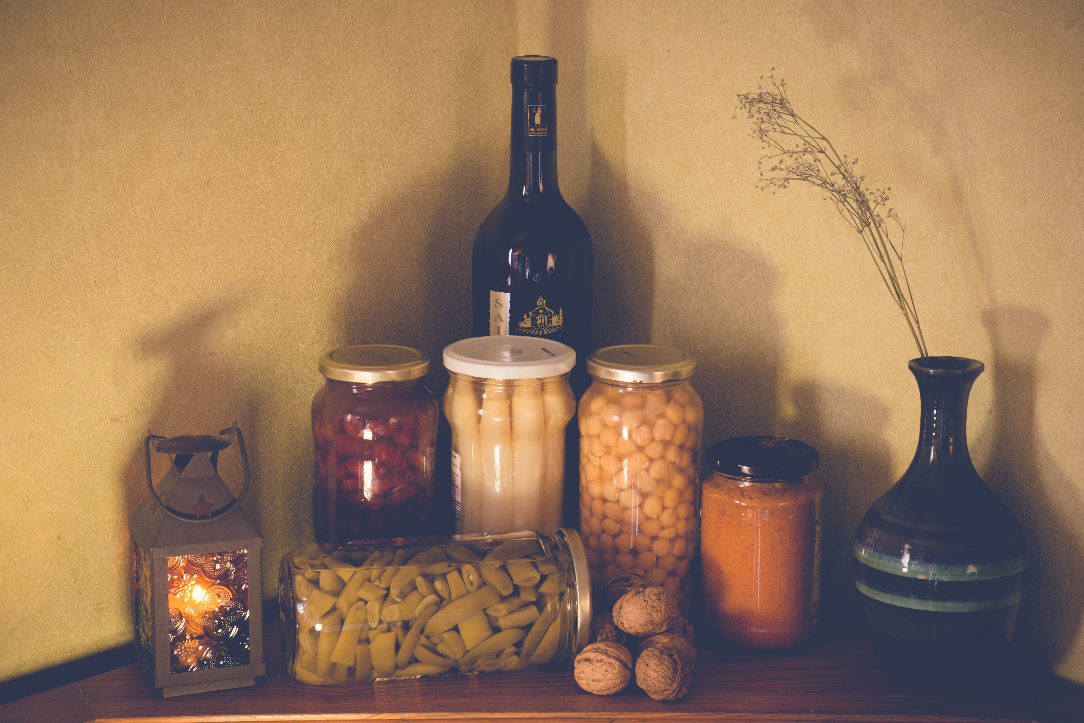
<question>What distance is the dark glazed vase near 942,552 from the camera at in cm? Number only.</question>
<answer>65.9</answer>
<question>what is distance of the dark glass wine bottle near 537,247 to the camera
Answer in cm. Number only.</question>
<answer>78.0</answer>
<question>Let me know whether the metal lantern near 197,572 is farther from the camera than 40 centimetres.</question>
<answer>Yes.</answer>
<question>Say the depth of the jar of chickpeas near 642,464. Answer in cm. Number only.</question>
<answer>73.8</answer>
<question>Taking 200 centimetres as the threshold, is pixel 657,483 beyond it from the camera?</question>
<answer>No.</answer>
